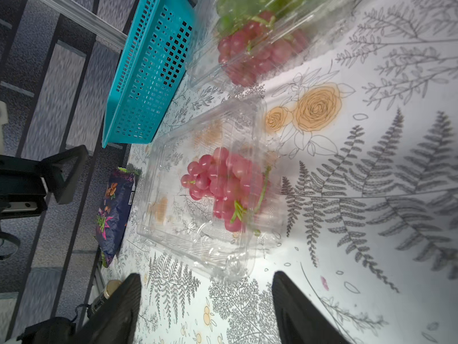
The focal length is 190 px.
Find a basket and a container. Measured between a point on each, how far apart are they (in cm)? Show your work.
Basket: at (150, 67), depth ≈ 38.2 cm
Container: at (181, 226), depth ≈ 29.8 cm
Difference in the image plane ≈ 28.1 cm
Depth difference = 38.2 − 29.8 = 8.4 cm
Total distance = √(difference in the image plane² + depth difference²) = √(28.1² + 8.4²) = 29.3 cm
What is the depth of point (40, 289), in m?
0.594
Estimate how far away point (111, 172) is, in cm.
69.4
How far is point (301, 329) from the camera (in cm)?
7.2
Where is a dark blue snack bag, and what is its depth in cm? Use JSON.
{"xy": [114, 209], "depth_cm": 50.4}
